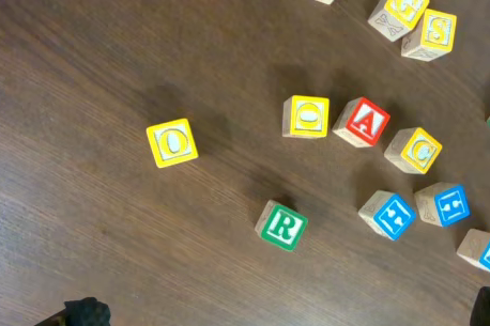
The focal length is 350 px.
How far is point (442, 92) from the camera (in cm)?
32.8
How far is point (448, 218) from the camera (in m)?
0.307
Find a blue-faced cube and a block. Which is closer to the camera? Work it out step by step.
Blue-faced cube: pixel (442, 198), depth ~ 30.3 cm
Block: pixel (170, 138), depth ~ 25.4 cm
Depths: 25.4 < 30.3
Closer to the camera: block
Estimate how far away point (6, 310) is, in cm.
26.9
